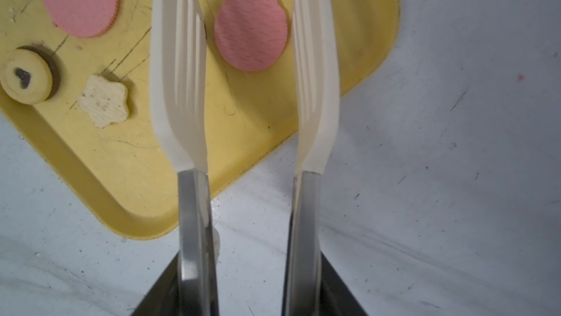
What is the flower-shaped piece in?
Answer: the tray
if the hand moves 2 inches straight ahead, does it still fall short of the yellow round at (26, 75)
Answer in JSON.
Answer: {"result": true}
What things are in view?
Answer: tray, pink discs, flower-shaped piece, round piece, gripper fingers
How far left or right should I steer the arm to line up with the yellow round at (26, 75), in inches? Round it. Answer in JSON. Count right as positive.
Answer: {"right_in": -5}
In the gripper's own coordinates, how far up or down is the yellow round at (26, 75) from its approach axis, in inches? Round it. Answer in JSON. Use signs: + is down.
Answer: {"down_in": -2}
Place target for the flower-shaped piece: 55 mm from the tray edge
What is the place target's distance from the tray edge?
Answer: The place target is 55 mm from the tray edge.
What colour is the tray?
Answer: yellow
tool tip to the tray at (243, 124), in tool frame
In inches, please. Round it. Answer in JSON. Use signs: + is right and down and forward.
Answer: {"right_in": 0, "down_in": -1, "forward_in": 3}
